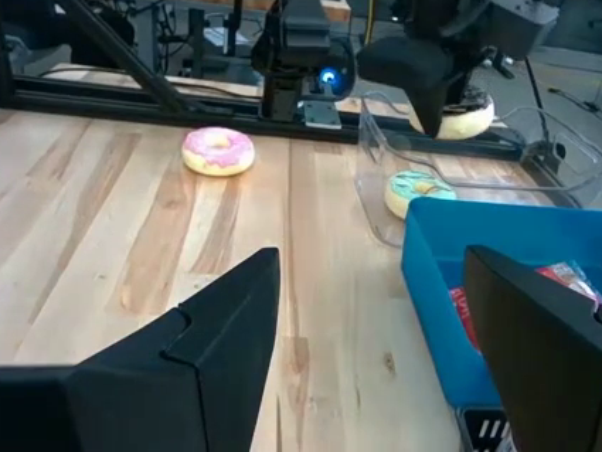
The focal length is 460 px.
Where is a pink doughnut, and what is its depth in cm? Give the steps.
Pixel: (217, 149)
Edge pixels: (182, 151), (254, 151)
Size in the image = 254 - 182 = 72 px
Physical size: about 8.1 cm
Distance from the camera = focal length * physical size / size in the image = 460 * 8.1 / 72 = 51.8 cm
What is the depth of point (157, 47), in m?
1.59
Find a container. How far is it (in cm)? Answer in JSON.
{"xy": [485, 176], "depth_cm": 64.0}
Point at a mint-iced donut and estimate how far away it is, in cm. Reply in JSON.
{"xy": [412, 183], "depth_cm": 46.9}
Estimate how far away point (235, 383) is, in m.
0.07
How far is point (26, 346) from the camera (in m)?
0.31
